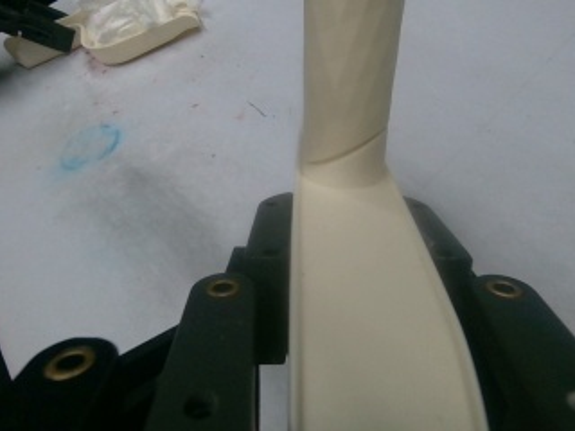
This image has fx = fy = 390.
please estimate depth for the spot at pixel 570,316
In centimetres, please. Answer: Roughly 15.2 cm
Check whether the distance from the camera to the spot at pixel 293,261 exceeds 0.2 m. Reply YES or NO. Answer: NO
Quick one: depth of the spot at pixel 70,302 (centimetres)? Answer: Roughly 22.4 cm
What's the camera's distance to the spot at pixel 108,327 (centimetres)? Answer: Roughly 20.9 cm
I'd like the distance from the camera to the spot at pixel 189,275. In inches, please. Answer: Roughly 8.4 in
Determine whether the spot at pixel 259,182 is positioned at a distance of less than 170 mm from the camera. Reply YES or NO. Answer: NO
